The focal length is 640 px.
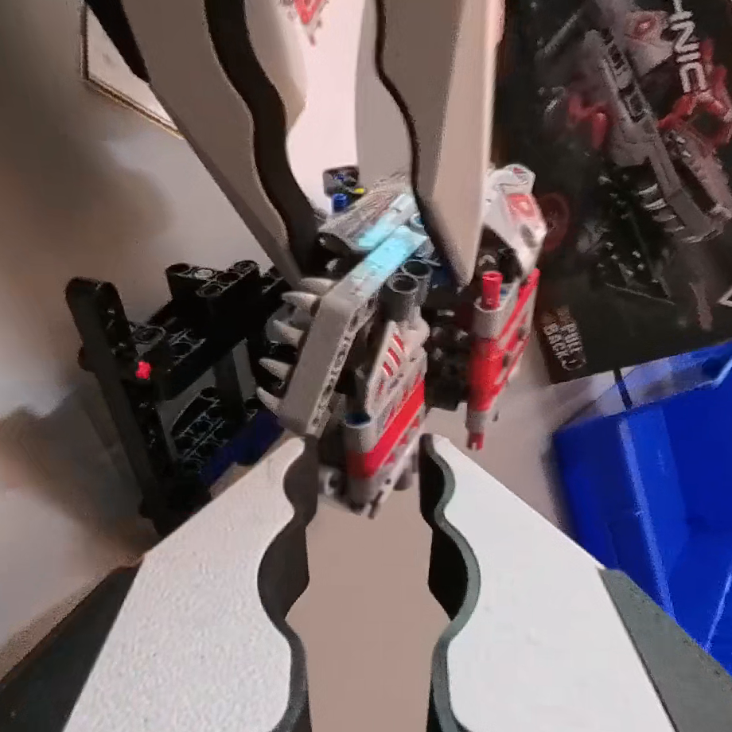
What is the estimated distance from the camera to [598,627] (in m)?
0.08

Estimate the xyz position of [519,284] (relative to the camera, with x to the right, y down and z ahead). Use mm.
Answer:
(42, -19, 185)

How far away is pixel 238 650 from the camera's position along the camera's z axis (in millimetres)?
74

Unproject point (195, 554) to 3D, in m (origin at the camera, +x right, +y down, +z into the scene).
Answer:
(-0.026, 0.029, 0.092)

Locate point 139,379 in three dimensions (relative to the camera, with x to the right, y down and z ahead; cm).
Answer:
(-5.4, 0.6, 15.5)

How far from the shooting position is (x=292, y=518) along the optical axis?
100 mm

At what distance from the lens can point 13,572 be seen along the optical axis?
0.504 feet

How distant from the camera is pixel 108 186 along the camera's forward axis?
21.1cm

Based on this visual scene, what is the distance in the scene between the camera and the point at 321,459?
157 millimetres

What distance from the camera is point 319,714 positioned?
213mm

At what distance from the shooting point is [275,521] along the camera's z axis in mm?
100

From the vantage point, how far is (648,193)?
0.39 m
